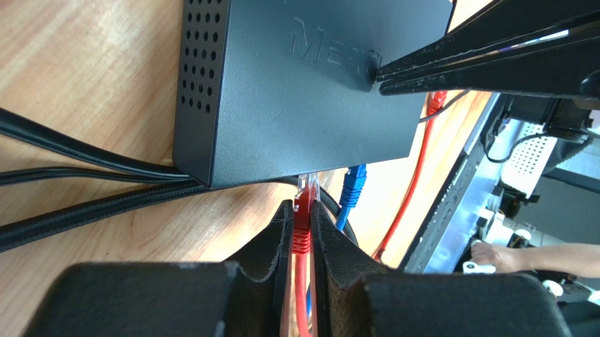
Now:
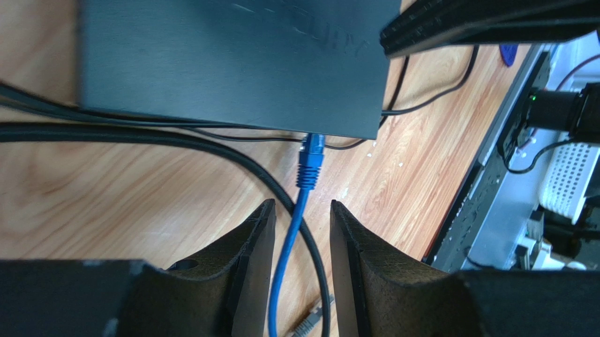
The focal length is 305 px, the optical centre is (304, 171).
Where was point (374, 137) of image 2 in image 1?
[408, 154]
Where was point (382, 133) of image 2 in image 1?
hidden
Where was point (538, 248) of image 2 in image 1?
[494, 218]
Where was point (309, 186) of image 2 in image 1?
[352, 205]
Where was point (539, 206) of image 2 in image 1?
[500, 181]
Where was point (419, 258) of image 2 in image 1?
[409, 243]
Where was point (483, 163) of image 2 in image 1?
[467, 152]
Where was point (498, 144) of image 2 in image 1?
[482, 134]
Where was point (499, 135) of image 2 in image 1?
[483, 127]
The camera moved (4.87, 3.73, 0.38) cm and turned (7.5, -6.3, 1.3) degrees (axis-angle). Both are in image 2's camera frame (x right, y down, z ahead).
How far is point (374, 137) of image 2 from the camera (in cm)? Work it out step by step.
Same point in image 1: (408, 154)
Lens distortion: small
Corrected for the turn = (408, 154) rotated by (-7.5, 6.3, -1.3) degrees = (447, 191)
Disparity in x = 447 − 374 = 73 px
Pixels from centre = 447 − 304 = 143 px
Depth = (focal length × move right − pixels from centre × move ahead) / disparity = (305 × 4.87 − 143 × 0.38) / 73 = (1485.35 − 54.34) / 73 = 1431.01 / 73 = 19.6 cm
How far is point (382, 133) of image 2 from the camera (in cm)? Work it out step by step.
Same point in image 1: hidden, so can't triangulate
Estimated depth ≈ 25.5 cm
